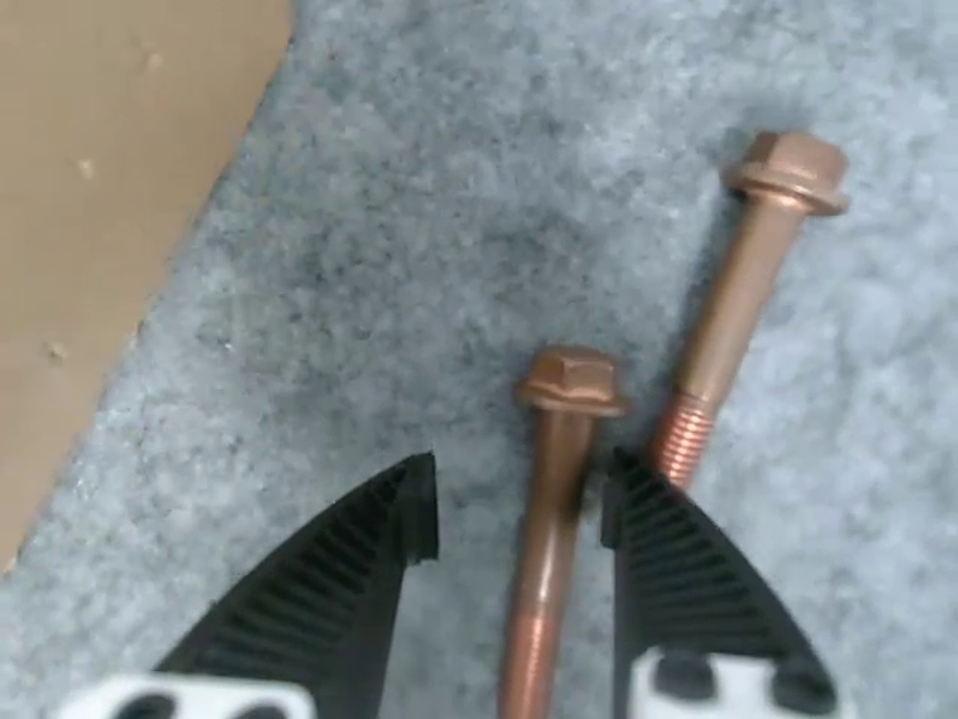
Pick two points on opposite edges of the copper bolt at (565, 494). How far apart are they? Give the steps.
Actual size ≈ 6.1 cm
Edge pixels: (556, 660), (574, 348)
Size in the image = √((574 - 556)² + (660 - 348)²) = 313 px
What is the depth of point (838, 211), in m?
0.114
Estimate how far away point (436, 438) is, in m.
0.130
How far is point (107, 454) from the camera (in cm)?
13.2
